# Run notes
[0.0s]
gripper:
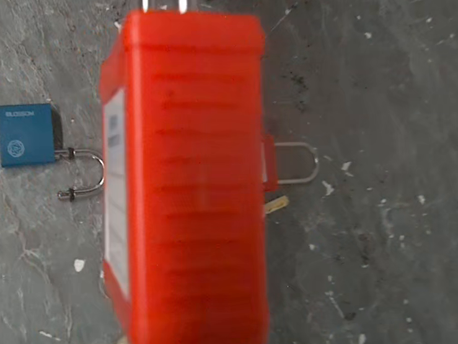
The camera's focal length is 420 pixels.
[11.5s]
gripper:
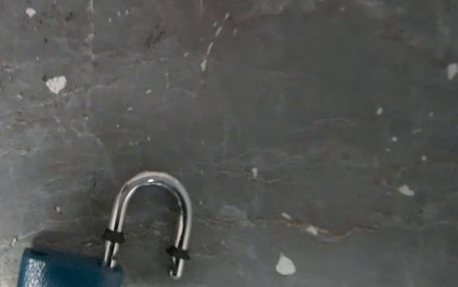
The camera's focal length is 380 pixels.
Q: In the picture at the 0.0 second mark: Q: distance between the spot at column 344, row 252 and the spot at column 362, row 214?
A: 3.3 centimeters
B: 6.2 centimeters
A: A
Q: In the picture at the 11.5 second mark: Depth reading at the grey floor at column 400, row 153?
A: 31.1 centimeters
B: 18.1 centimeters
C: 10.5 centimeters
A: B
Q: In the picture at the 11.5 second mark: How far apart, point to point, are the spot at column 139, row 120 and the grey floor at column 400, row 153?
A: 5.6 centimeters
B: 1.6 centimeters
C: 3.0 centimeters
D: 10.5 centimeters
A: D
